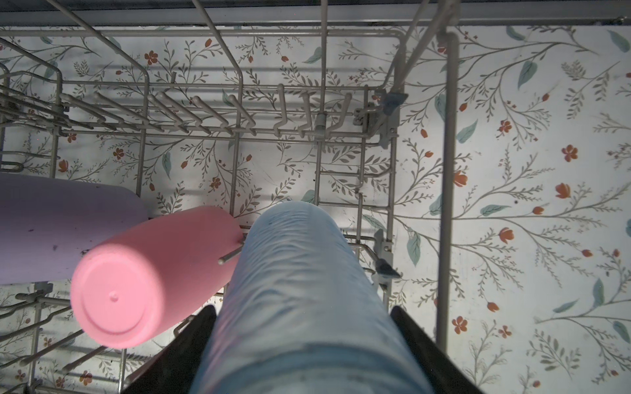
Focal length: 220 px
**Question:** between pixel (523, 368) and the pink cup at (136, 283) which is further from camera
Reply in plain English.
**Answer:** Pixel (523, 368) is farther.

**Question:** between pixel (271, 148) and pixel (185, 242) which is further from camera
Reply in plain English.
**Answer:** Pixel (271, 148) is farther.

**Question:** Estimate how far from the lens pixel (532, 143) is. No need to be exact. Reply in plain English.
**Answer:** Approximately 25 centimeters.

